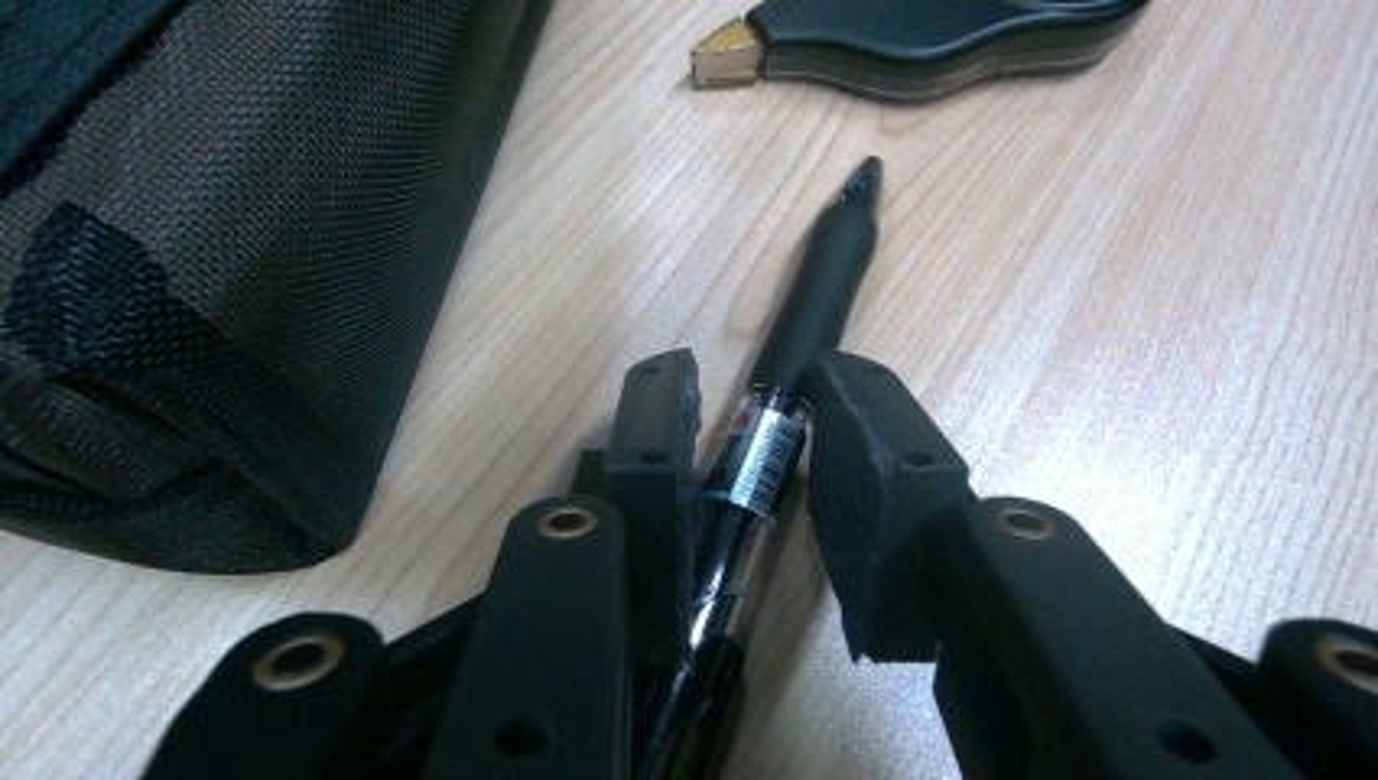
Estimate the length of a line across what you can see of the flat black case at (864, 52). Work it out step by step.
Actual size ≈ 8.7 cm
Edge pixels: (693, 52), (1106, 52)
Size in pixels = 1106 - 693 = 413 px
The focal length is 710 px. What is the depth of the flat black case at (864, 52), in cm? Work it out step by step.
Depth = focal length × actual size / size in pixels = 710 × 8.7 / 413 = 15.0 cm
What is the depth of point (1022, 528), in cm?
6.9
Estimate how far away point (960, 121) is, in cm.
14.6
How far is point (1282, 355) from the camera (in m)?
0.123
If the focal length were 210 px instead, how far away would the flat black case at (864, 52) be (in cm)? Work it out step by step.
Depth = focal length × actual size / size in pixels = 210 × 8.7 / 413 = 4.4 cm
